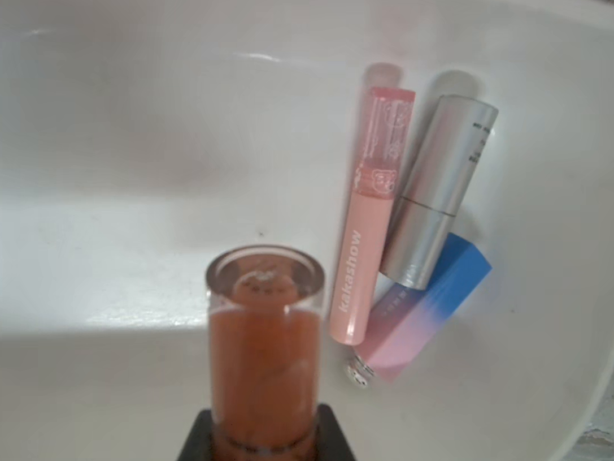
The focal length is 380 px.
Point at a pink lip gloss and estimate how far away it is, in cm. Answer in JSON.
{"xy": [388, 104], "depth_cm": 14.5}
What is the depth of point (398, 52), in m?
0.14
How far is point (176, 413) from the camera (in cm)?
17.2
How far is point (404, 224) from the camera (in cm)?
15.7
